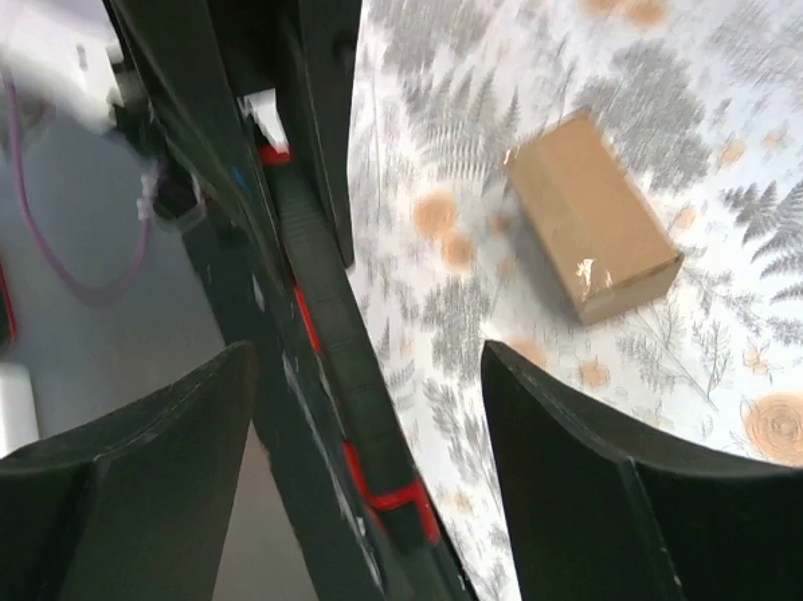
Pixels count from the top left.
Which direction, left or right, aligns the end effector with the box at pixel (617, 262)? Tell me briefly.
=> Going by the photo, right.
The box — how far ahead of the fingertips along the approach axis? Tell me briefly.
=> About 12.0 centimeters along the axis.
